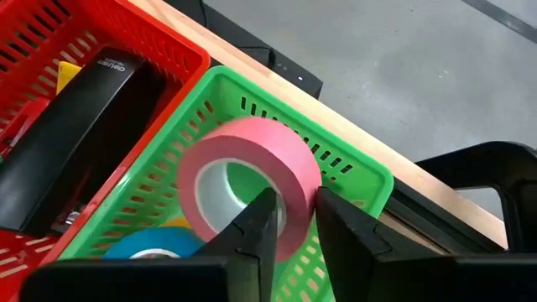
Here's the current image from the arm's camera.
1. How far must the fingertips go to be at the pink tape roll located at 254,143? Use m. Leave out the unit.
0.030
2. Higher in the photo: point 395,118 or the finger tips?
point 395,118
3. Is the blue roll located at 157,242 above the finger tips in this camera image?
no
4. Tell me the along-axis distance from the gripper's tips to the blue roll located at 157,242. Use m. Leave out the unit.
0.007
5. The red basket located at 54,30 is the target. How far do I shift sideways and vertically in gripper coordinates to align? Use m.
left by 0.147, up by 0.067
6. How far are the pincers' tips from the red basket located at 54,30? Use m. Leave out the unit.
0.185
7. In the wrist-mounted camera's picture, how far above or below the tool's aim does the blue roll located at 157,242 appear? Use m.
down by 0.028
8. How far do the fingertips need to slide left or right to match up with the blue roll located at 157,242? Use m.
left by 0.064
